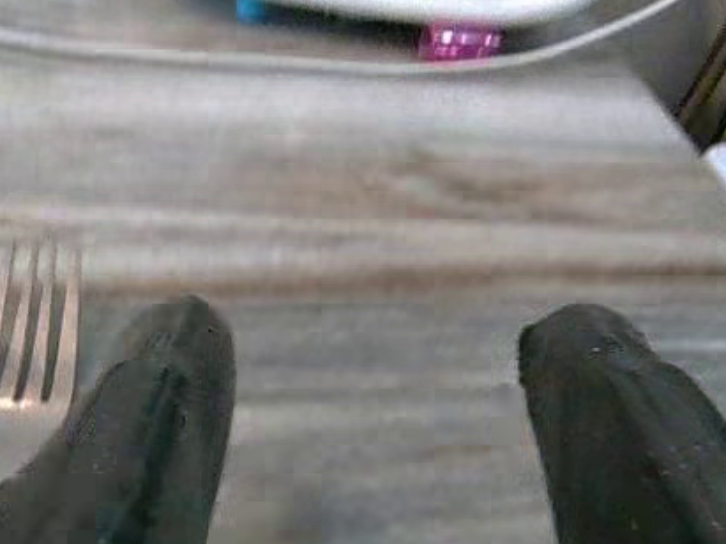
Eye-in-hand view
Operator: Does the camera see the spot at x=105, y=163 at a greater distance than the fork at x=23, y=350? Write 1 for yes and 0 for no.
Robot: 1
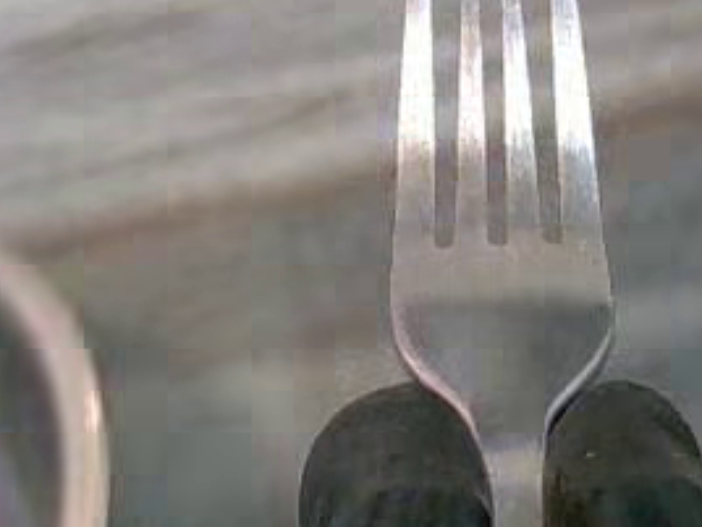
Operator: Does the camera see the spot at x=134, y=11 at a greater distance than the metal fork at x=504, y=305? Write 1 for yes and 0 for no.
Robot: 1
